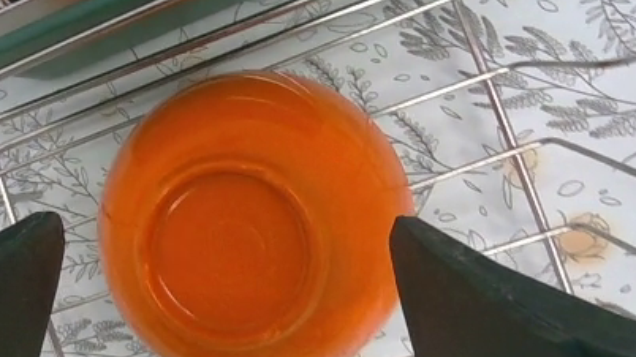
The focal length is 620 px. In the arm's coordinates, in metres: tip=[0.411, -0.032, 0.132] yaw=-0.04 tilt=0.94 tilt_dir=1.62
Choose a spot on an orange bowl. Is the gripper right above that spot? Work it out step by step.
Orange bowl: pixel (252, 245)
Where the gripper would land: (238, 224)
Offset right in the image: about 0.004 m
Offset up in the image: about -0.006 m
Image right, in the arm's axes = (cos(yaw), sin(yaw)) = (cos(-0.04), sin(-0.04)) = (0.999, -0.040)
Image up, in the arm's axes = (-sin(yaw), cos(yaw)) = (0.040, 0.999)
Move = offset right * image right + offset up * image up = 0.004 * (0.999, -0.040) + (-0.006) * (0.040, 0.999) = (0.004, -0.006) m
New position = tip + move = (0.411, -0.032) + (0.004, -0.006) = (0.415, -0.038) m
Length of the move = sqrt(0.004^2 + (-0.006)^2) = 0.007 m
Lined up (within 0.02 m)? 0.007 < 0.02, so yes
